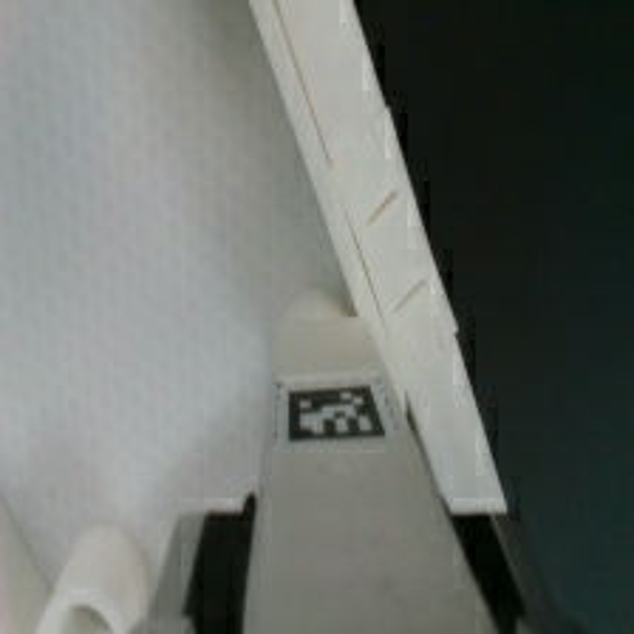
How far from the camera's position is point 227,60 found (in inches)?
6.42

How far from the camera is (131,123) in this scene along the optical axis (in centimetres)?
16.3

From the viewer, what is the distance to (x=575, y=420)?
0.20m

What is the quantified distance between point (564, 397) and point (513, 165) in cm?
6.4

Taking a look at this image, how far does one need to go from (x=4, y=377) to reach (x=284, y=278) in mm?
109

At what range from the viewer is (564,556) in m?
0.21

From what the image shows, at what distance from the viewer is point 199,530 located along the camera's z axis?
0.08 meters

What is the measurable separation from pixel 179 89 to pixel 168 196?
0.074 feet

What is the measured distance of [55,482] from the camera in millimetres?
179

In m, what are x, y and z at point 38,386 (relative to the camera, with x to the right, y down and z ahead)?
(-0.109, 0.016, 0.173)

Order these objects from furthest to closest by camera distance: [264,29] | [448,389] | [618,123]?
[618,123]
[448,389]
[264,29]

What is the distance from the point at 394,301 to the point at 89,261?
114mm

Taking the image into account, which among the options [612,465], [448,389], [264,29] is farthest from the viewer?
[612,465]

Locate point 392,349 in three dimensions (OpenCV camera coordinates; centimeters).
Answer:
(2.5, 0.7, 15.7)

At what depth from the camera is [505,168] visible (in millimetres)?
180

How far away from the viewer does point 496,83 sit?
0.575ft

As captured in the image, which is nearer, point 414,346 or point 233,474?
point 414,346

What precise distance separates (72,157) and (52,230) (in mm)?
17

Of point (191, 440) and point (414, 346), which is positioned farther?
point (191, 440)

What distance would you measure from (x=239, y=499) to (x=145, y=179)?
0.08 m

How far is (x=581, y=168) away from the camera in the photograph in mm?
183

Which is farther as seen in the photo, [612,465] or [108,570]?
[612,465]

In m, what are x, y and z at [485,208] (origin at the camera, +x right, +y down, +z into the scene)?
(0.067, -0.024, 0.182)
